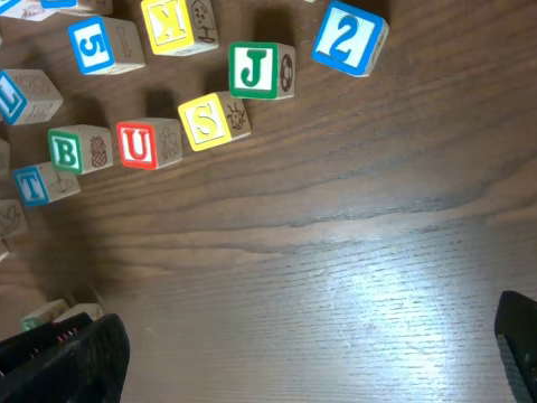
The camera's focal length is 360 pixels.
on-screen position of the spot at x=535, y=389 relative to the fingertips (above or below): Below.
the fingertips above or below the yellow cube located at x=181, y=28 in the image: Below.
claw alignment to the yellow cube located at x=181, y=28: Left by 68 mm / up by 75 mm.
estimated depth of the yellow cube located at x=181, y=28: 208 mm.
